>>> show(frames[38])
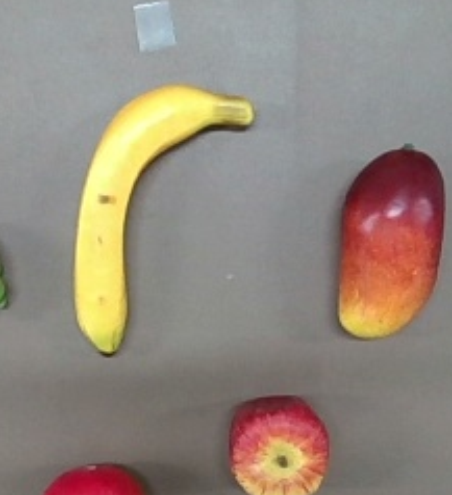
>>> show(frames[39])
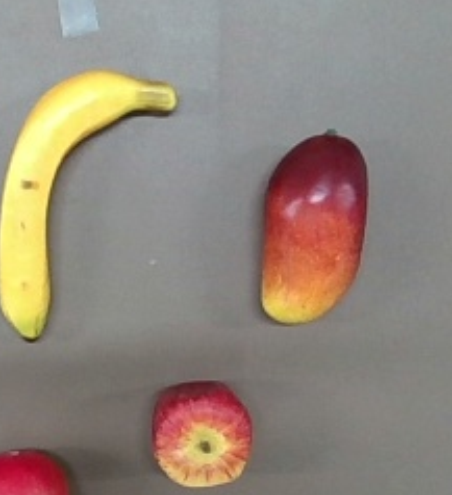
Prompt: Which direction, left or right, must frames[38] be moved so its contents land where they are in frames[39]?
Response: left

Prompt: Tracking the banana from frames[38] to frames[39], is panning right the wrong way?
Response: yes

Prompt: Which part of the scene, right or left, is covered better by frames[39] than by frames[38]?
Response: right

